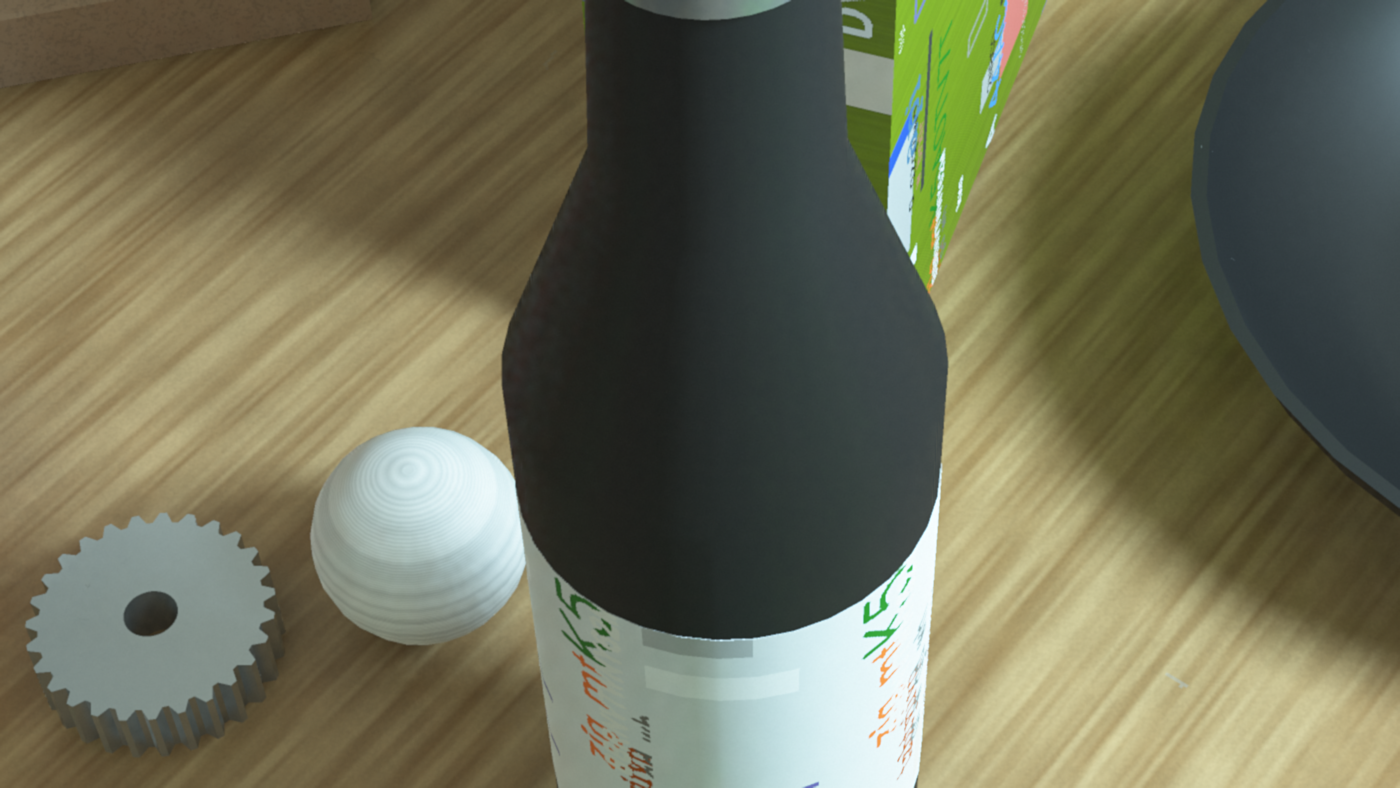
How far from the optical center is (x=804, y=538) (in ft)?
1.103

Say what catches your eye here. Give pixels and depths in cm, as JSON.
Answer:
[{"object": "gear", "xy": [167, 668], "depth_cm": 47.3}]

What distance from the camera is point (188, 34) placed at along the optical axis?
584mm

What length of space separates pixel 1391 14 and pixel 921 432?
0.828ft

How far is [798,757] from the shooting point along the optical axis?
0.378 metres

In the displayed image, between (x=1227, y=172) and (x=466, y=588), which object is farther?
(x=1227, y=172)

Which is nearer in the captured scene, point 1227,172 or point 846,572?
point 846,572

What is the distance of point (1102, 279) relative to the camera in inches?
21.29

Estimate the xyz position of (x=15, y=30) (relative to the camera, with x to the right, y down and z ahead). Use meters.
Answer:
(-0.149, -0.079, 0.572)

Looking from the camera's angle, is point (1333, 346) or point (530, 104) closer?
point (1333, 346)

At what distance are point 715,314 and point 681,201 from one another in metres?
0.017

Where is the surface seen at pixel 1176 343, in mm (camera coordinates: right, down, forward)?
(96, -10, 530)

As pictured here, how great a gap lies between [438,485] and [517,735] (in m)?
0.049

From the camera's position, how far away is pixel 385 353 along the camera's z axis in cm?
53.4

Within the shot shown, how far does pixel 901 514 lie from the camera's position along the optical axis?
34.8cm

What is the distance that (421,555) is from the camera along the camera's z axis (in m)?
0.461

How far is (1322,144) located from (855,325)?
0.798ft

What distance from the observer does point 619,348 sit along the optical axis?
1.060ft
